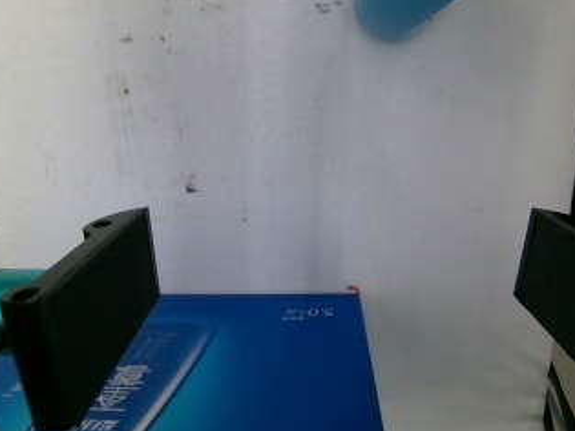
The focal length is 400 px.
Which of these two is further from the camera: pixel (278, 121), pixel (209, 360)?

I'd go with pixel (278, 121).

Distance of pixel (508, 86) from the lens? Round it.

Maybe 10 inches.

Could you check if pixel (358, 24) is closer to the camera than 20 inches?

yes

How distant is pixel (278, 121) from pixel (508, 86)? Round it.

Around 6 inches.

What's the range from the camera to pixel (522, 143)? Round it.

That's 10 inches.

